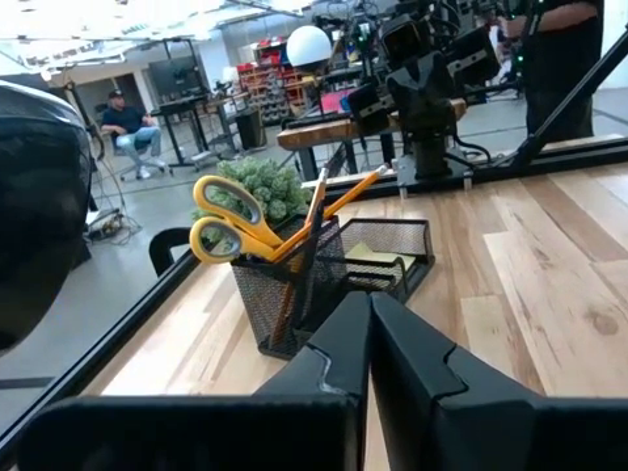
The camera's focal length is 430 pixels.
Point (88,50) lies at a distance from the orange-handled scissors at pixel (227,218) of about 199.3 in.
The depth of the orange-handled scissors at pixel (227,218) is 14.0 in.
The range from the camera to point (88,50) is 176.5 in.
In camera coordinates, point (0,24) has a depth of 165.0 in.
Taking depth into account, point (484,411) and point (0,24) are 216.6 in apart.
